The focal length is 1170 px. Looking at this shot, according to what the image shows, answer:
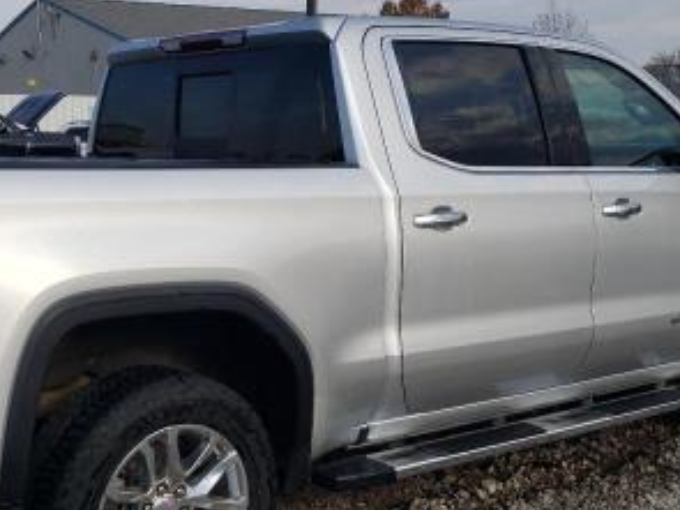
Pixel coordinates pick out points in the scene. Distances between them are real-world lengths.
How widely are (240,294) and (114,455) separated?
0.61m

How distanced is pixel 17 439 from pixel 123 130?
2.14m

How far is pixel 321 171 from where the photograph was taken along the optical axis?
3746mm

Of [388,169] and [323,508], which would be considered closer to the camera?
[388,169]

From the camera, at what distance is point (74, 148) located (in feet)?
22.9

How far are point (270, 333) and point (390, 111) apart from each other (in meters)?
0.95

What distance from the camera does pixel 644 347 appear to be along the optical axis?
4.93m

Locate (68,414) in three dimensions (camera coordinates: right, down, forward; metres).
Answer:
(-0.77, 0.45, 3.22)

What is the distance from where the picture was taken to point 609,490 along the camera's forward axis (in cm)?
499

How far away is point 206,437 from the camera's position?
3436 millimetres

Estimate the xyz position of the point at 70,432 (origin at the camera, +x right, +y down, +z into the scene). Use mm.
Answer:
(-747, 491, 3164)

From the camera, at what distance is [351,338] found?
12.4 feet

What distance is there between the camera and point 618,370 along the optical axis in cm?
486

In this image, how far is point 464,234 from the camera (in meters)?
4.07

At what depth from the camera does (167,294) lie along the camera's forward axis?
3301 mm

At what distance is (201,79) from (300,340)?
1372 mm

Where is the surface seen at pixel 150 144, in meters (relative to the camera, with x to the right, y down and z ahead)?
(-0.77, -0.45, 4.72)

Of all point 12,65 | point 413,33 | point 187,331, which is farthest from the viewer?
point 12,65

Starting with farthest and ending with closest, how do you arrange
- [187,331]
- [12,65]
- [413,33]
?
[12,65] > [413,33] > [187,331]

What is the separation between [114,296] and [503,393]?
1.74 m

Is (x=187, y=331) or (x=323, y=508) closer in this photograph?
(x=187, y=331)

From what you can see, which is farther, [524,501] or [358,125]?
[524,501]

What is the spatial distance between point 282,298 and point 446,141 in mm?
974
